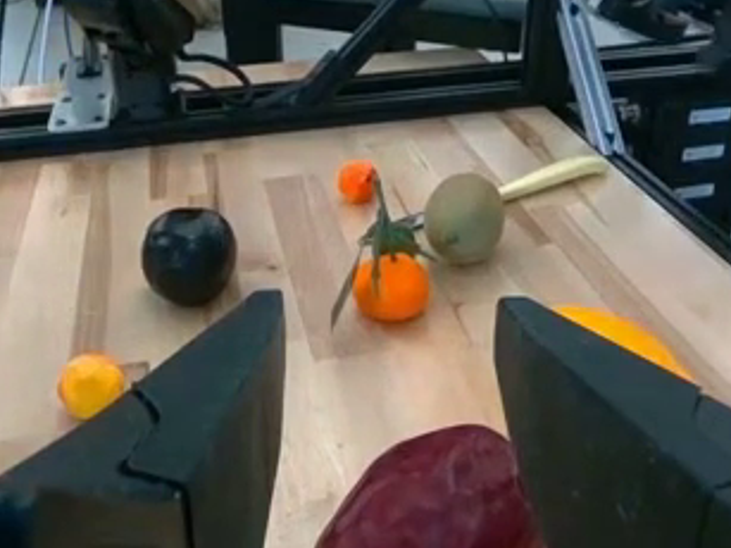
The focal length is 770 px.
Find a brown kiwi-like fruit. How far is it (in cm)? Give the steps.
Location: (465, 206)
Edges: (464, 175), (464, 263)
Span in the image = 263 - 175 = 88 px
Physical span ≈ 5.7 cm
Depth = focal length · physical span / span in the image = 770 · 5.7 / 88 = 49.9 cm
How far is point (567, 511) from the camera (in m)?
0.08
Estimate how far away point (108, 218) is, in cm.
55.9
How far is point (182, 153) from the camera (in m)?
0.65
